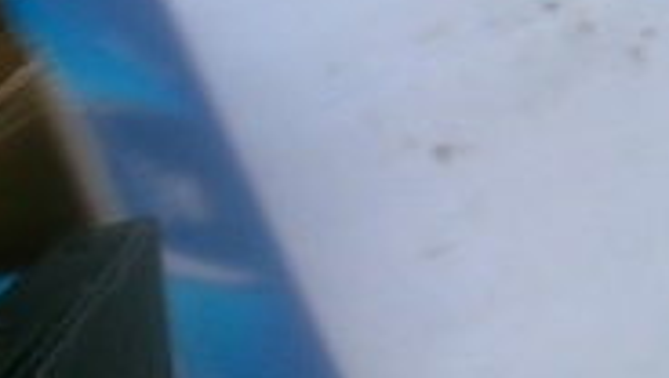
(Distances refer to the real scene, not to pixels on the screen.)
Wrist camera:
need distance the spot at pixel 99,278 to the spot at pixel 219,34
27.3 cm.
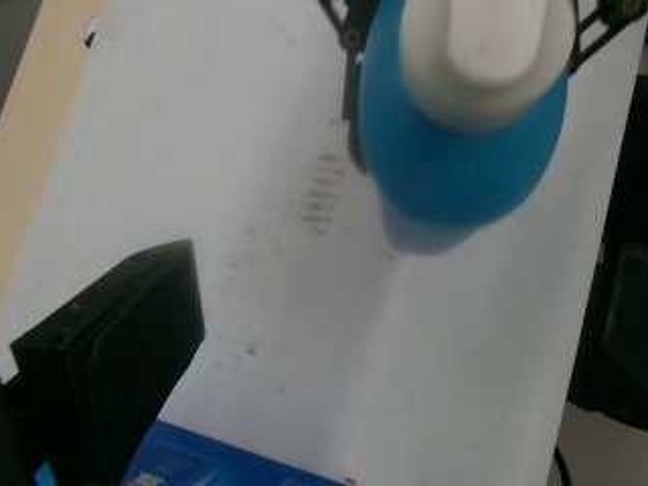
need distance the spot at pixel 343,207 to the spot at pixel 632,122
32.7 cm.
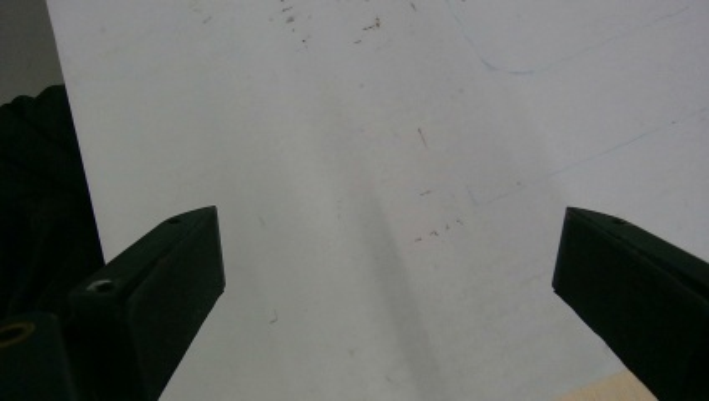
need distance the spot at pixel 92,134 to the spot at pixel 562,271
31.5 cm.
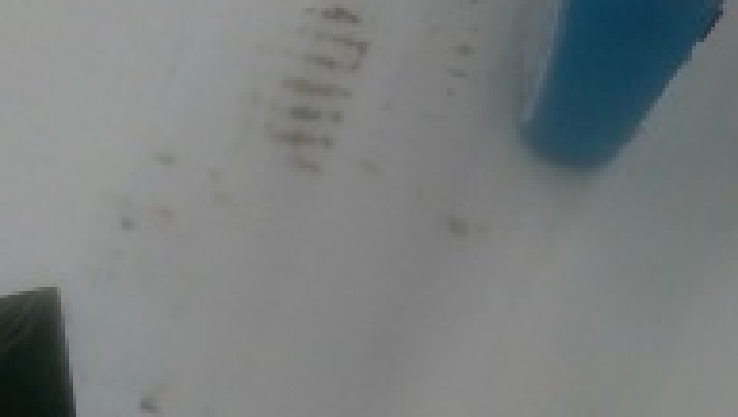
need distance the spot at pixel 97,158 to the spot at pixel 112,93
2.9 cm.
